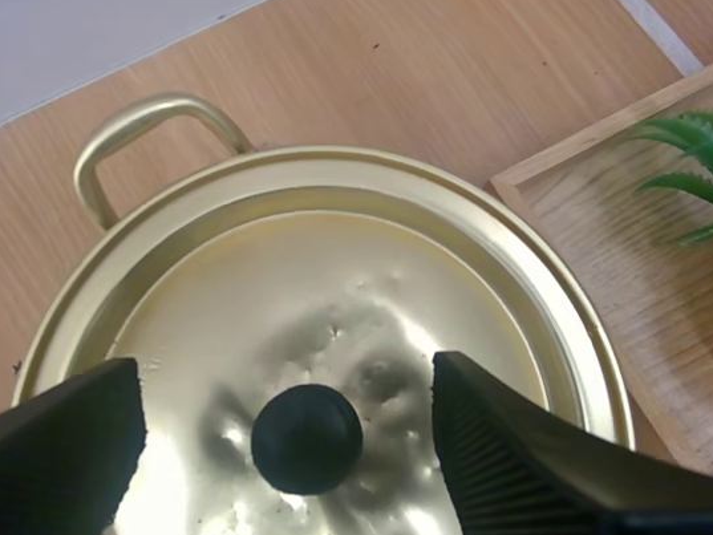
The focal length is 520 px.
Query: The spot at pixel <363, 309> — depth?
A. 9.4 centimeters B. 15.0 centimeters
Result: B
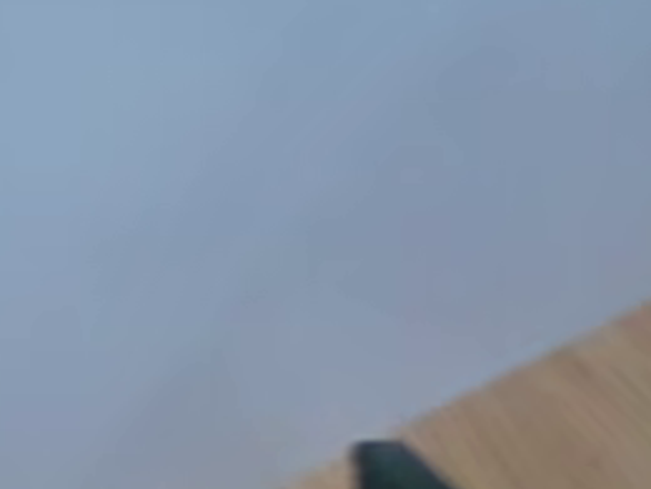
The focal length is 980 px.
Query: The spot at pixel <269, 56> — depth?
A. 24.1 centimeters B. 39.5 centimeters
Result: A
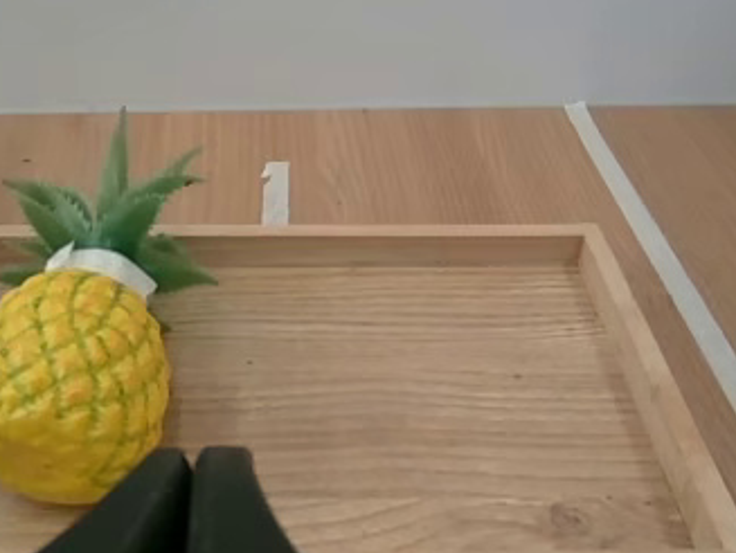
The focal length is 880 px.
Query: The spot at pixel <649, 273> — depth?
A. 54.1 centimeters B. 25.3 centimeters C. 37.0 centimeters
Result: C
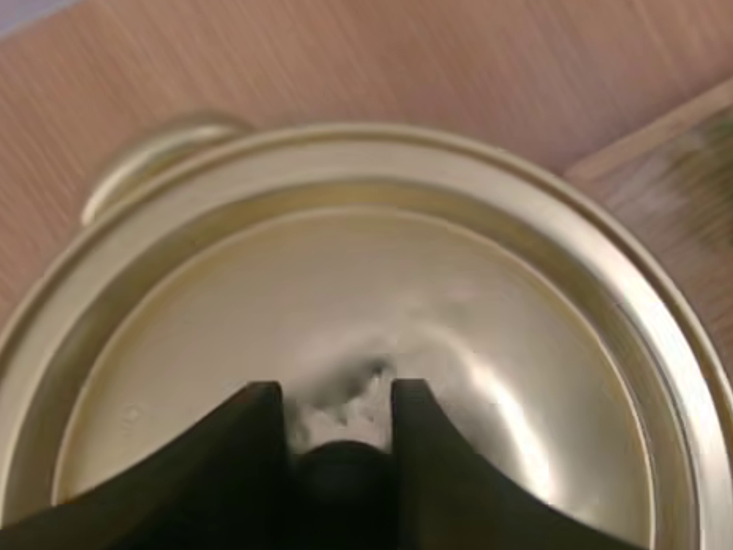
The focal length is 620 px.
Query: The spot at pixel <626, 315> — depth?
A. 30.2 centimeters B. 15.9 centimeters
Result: B
